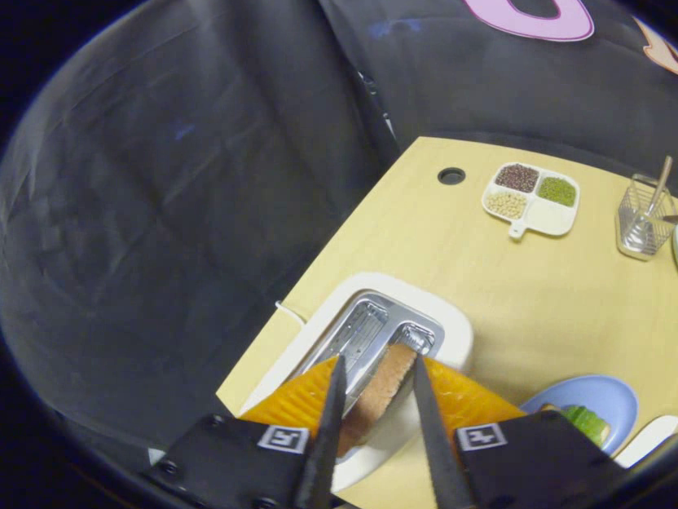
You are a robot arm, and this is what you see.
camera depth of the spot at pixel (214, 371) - 71cm
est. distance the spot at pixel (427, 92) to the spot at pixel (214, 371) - 107cm
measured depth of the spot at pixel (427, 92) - 50cm
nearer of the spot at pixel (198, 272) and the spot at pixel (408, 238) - the spot at pixel (408, 238)
